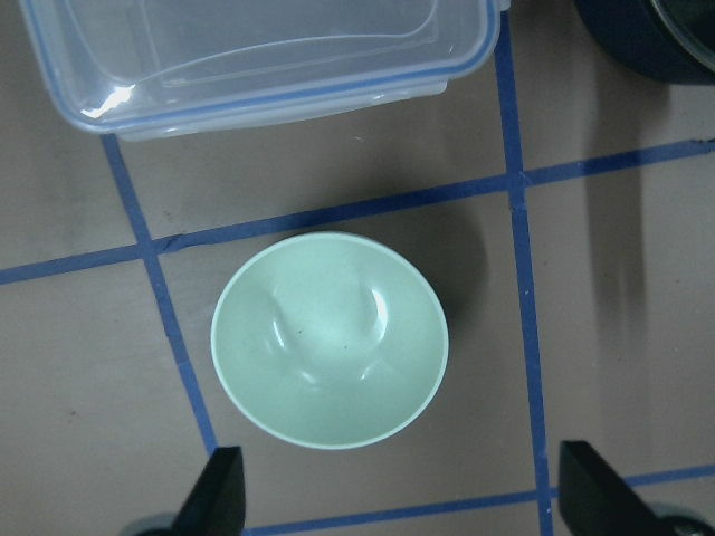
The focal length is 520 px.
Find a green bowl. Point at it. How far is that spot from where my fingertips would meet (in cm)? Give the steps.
Where the fingertips would meet: pixel (397, 455), depth ≈ 16.0 cm
Green bowl: pixel (329, 328), depth ≈ 34.8 cm
Ahead = object depth - fingertip depth = 34.8 - 16.0 = 18.8 cm
Right of the fingertips ≈ -3.2 cm
Down from the fingertips ≈ -1.7 cm
Total distance = sqrt(ahead^2 + right^2 + down^2) = sqrt(18.8^2 + (-3.2)^2 + (-1.7)^2) = 19.1 cm
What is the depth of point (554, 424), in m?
0.370
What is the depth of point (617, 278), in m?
0.335
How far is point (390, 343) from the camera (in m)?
0.342
